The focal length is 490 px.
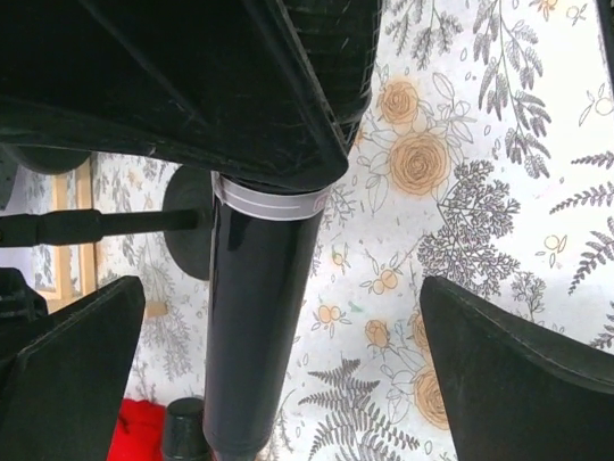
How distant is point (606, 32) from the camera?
24.3 cm

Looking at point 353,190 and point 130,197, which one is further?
point 130,197

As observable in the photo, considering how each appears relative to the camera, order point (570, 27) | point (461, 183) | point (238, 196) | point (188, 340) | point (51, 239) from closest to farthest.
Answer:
1. point (238, 196)
2. point (570, 27)
3. point (461, 183)
4. point (51, 239)
5. point (188, 340)

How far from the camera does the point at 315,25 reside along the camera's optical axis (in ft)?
0.33

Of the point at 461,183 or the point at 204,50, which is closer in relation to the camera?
the point at 204,50

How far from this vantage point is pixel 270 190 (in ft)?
0.42

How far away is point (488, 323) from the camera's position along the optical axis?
103 millimetres

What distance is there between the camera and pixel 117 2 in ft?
0.25

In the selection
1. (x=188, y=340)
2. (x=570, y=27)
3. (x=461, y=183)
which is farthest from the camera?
(x=188, y=340)

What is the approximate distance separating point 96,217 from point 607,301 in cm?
31.5

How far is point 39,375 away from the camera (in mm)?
85

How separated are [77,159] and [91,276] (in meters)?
0.13

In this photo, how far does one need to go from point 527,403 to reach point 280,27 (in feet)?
0.26

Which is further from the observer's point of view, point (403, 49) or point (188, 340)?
point (188, 340)

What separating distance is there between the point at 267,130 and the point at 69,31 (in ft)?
0.14

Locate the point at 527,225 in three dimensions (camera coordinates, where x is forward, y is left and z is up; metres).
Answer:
(0.271, -0.121, 0.003)

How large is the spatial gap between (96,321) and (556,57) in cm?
25.8

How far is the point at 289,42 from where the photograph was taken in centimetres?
8.9

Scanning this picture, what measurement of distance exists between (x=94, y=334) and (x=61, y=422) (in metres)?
0.02

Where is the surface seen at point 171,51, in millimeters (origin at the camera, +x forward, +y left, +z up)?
(87, 25, 32)

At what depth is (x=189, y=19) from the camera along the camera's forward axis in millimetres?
83

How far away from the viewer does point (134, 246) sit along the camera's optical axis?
508 mm

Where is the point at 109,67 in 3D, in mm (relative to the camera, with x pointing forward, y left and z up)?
(89, 37, 30)
